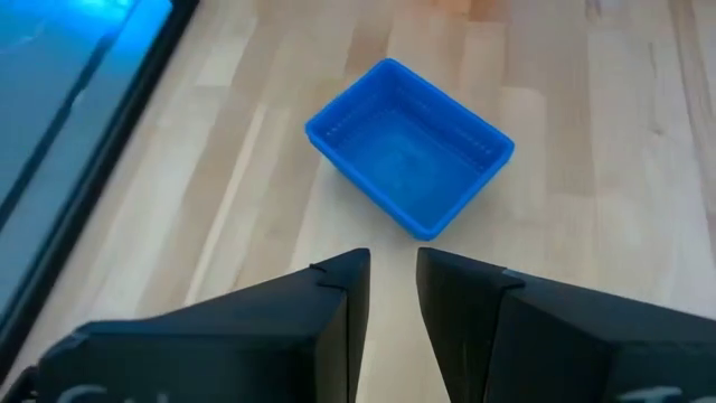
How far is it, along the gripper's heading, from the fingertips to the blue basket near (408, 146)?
288 mm

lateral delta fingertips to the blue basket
40 mm to the right

